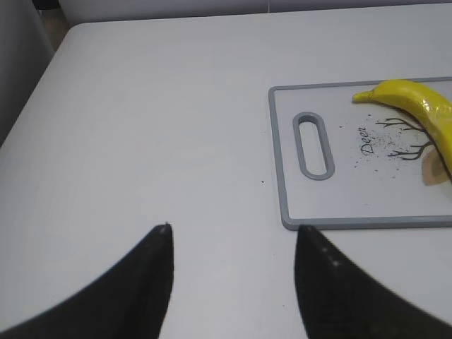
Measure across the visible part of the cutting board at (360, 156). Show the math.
Real span ≈ 19.0 cm
Endpoints: (275, 161), (436, 152)
Span in the image = √((436 − 275)² + (161 − 152)²) = 161 px
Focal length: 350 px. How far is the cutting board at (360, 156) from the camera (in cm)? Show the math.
Distance from the camera = focal length × real span / span in the image = 350 × 19.0 / 161 = 41.3 cm
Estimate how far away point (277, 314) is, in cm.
32.0
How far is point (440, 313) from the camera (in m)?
0.312
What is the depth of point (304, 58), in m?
0.558
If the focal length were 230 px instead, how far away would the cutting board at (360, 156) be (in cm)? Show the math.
Distance from the camera = focal length × real span / span in the image = 230 × 19.0 / 161 = 27.1 cm
